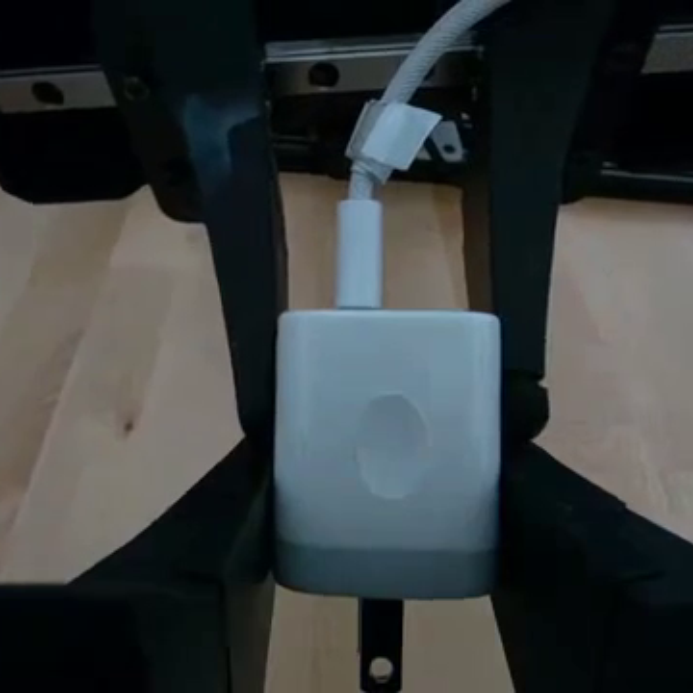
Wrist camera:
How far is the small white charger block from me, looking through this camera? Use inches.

approximately 3.5 inches

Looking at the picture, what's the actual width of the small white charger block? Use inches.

approximately 1.3 inches

